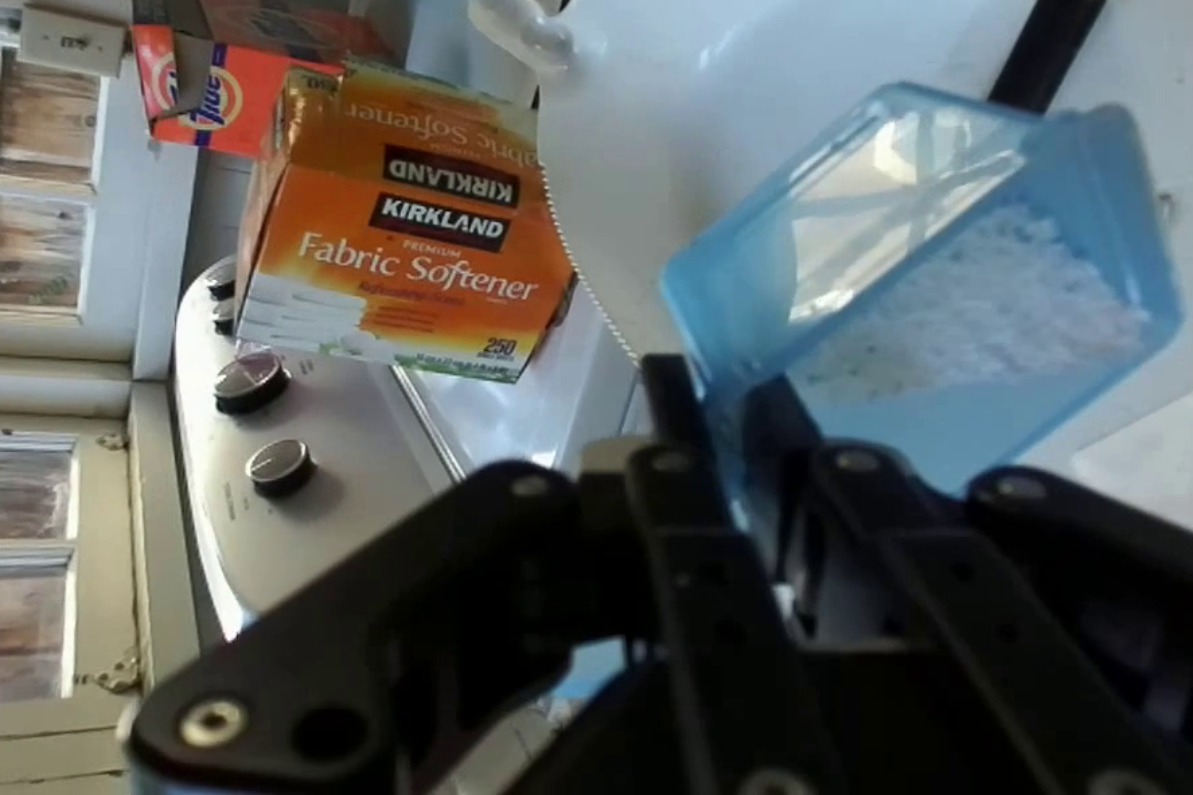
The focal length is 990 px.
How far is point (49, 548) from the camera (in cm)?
109.5
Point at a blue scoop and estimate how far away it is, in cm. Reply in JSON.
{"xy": [955, 433], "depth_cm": 16.6}
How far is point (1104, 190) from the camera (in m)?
0.146
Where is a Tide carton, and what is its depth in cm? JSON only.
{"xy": [236, 77], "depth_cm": 84.5}
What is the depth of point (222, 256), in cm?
136.8
